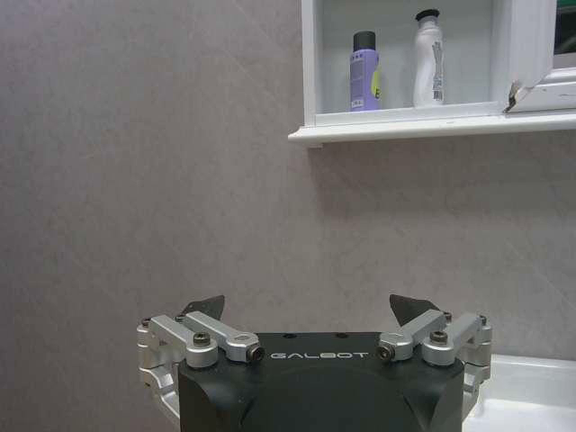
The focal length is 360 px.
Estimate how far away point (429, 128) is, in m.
0.420
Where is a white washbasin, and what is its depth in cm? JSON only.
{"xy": [528, 395], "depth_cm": 56.8}
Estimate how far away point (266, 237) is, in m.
0.638
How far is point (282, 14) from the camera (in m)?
0.549
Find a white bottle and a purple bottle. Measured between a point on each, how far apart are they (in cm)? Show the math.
White bottle: at (428, 85), depth ≈ 44.9 cm
Purple bottle: at (364, 58), depth ≈ 45.9 cm
Difference across the image ≈ 8.8 cm
Depth difference = 45.9 - 44.9 = 1.0 cm
Straight-line distance = √(difference across the image² + depth difference²) = √(8.8² + 1.0²) = 8.9 cm
